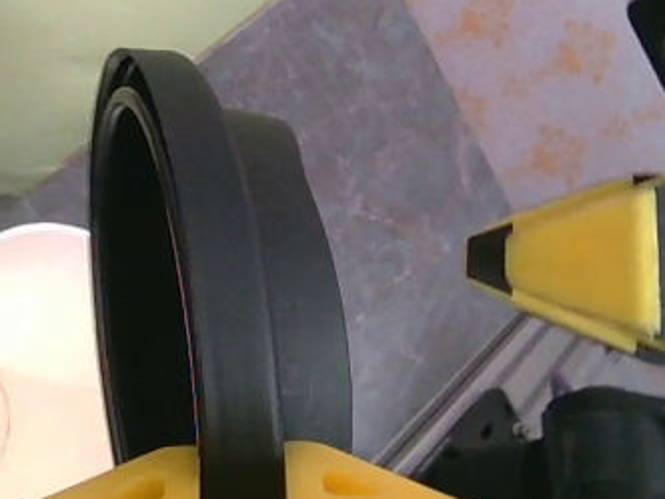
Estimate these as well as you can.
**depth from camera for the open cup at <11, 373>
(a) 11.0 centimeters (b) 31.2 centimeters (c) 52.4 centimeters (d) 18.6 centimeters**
b

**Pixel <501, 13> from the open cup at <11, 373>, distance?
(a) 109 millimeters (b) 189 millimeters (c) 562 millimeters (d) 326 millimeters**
c

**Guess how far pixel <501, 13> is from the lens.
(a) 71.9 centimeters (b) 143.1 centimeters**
a

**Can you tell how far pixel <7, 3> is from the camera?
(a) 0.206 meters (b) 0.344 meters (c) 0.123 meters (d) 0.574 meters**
a

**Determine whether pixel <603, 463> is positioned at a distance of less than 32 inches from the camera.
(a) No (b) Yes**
b

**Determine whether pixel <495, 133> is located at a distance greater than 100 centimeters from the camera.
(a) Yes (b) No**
b

